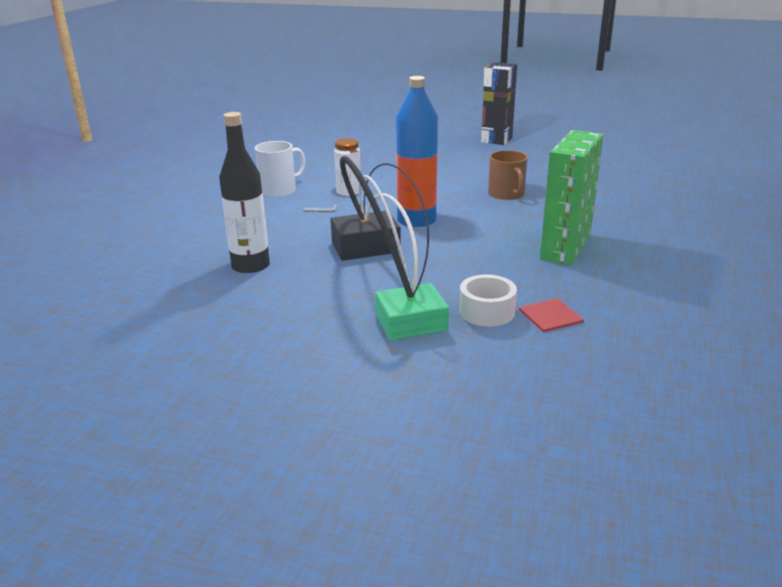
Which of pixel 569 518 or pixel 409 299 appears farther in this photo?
pixel 409 299

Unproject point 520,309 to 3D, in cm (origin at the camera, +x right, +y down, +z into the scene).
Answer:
(22.6, 2.8, 127.9)

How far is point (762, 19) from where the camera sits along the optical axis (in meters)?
3.805

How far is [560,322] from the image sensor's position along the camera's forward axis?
123.5 cm

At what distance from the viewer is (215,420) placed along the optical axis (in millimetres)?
1034

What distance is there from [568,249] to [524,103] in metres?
1.198

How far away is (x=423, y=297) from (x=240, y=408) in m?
0.361

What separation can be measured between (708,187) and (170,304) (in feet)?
4.204

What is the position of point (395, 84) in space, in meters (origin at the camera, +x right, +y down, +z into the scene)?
(0.017, -0.779, 2.726)

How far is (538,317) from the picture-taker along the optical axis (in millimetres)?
1249

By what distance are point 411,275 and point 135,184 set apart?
0.856m

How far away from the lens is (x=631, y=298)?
1.312 metres

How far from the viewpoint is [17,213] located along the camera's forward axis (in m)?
1.704

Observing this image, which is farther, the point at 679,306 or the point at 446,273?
the point at 446,273

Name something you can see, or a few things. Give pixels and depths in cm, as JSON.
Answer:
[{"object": "bottle", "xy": [417, 155], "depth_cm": 151.9}, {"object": "jar", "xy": [353, 153], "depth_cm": 170.5}]

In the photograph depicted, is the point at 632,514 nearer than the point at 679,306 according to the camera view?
Yes

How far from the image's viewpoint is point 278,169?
68.43 inches

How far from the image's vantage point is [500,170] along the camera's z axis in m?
1.697
